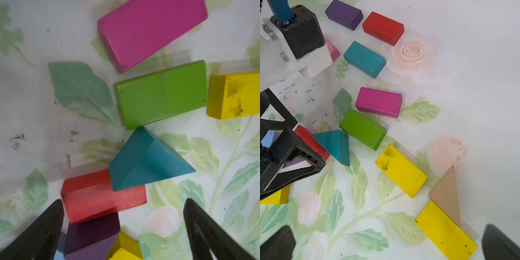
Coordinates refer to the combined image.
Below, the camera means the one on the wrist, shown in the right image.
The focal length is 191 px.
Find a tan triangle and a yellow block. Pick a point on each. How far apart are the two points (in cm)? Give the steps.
Tan triangle: pixel (445, 194), depth ≈ 19.8 cm
Yellow block: pixel (445, 234), depth ≈ 20.0 cm
Gap in the image plane ≈ 3.9 cm
Depth gap = 20.0 − 19.8 = 0.2 cm
Distance = √(gap in the image plane² + depth gap²) = √(3.9² + 0.2²) = 3.9 cm
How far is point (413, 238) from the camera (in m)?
0.218
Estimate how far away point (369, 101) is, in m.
0.263
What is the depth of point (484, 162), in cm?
22.6
